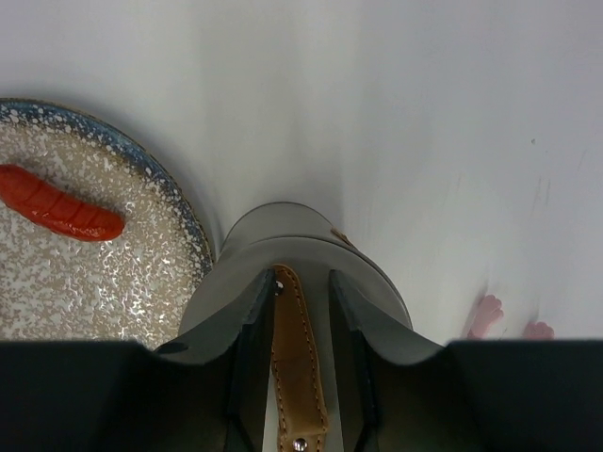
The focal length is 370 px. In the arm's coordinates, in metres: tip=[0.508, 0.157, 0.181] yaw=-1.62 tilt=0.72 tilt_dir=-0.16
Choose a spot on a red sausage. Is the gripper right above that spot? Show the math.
Red sausage: at (47, 206)
Where the gripper would land: (300, 278)
Offset right in the picture ≈ -0.170 m
Offset up in the picture ≈ 0.020 m
Picture right, in the arm's axes = (cos(yaw), sin(yaw)) = (cos(-1.62), sin(-1.62)) = (-0.049, -0.999)
Picture up, in the arm's axes = (-sin(yaw), cos(yaw)) = (0.999, -0.049)
Move = offset right * picture right + offset up * picture up = -0.170 * (-0.049, -0.999) + 0.020 * (0.999, -0.049) = (0.028, 0.169) m
New position = tip + move = (0.508, 0.157) + (0.028, 0.169) = (0.536, 0.326) m
Distance to move = sqrt(0.028^2 + 0.169^2) = 0.171 m
Lined up (within 0.02 m)? 0.171 >= 0.02, so no
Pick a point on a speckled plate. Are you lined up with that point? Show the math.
Speckled plate: at (124, 287)
Where the gripper would land: (300, 278)
Offset right in the picture ≈ -0.134 m
Offset up in the picture ≈ -0.051 m
Picture right, in the arm's axes = (cos(yaw), sin(yaw)) = (cos(-1.62), sin(-1.62)) = (-0.049, -0.999)
Picture up, in the arm's axes = (-sin(yaw), cos(yaw)) = (0.999, -0.049)
Move = offset right * picture right + offset up * picture up = -0.134 * (-0.049, -0.999) + (-0.051) * (0.999, -0.049) = (-0.044, 0.136) m
New position = tip + move = (0.508, 0.157) + (-0.044, 0.136) = (0.464, 0.293) m
Distance to move = sqrt((-0.044)^2 + 0.136^2) = 0.143 m
Lined up (within 0.02 m)? 0.143 >= 0.02, so no
